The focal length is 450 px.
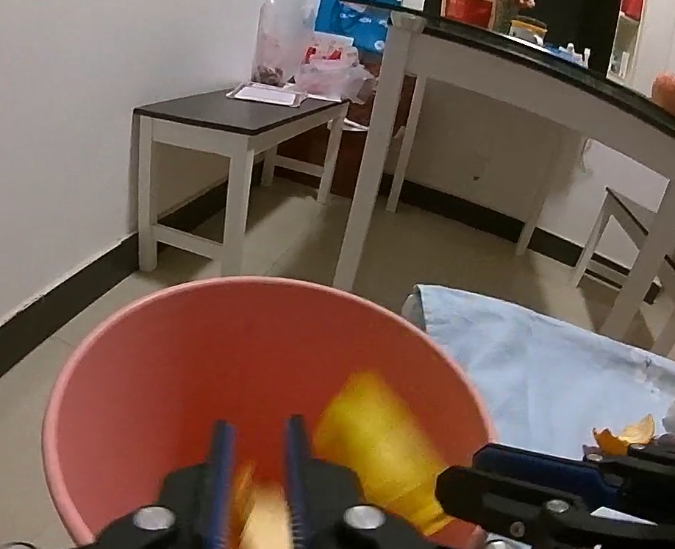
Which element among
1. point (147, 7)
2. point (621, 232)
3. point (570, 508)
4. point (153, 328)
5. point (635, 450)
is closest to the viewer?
point (570, 508)

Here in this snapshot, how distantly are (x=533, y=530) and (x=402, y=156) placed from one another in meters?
1.812

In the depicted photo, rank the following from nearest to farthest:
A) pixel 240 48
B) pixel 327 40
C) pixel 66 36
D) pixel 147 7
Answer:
pixel 66 36 < pixel 147 7 < pixel 240 48 < pixel 327 40

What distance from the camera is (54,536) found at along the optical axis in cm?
50.6

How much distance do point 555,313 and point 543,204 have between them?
54.3cm

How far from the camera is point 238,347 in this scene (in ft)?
0.962

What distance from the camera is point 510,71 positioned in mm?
686

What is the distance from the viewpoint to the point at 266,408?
1.013 ft

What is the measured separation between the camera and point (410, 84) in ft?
5.518

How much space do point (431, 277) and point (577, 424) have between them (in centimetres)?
122.0

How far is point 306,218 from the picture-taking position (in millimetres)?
1655

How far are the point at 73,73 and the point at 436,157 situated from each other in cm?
152.8

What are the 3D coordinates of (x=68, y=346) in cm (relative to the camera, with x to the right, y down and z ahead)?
(-57.8, 14.9, 84.9)

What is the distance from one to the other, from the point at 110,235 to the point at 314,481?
1.069 meters

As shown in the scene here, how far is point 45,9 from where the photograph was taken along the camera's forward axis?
571 millimetres

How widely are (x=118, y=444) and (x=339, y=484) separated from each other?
0.587 feet

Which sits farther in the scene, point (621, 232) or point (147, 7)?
point (621, 232)

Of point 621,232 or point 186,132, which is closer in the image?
point 186,132

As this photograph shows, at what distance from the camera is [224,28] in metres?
1.199

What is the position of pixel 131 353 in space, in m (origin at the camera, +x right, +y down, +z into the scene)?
(-0.116, 0.044, 0.236)

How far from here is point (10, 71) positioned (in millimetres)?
557

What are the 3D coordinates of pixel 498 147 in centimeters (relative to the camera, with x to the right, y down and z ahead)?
(71.0, -54.9, 182.7)

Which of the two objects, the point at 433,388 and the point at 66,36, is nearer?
the point at 433,388
